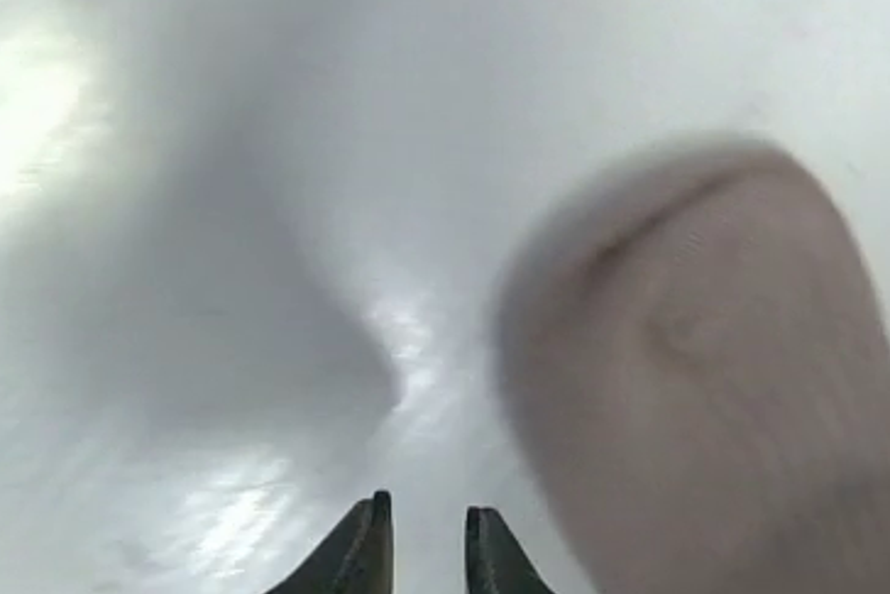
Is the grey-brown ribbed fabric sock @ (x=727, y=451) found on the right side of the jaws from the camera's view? Yes
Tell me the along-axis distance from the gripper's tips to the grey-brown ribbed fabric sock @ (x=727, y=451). 0.04 m in the pointing direction.
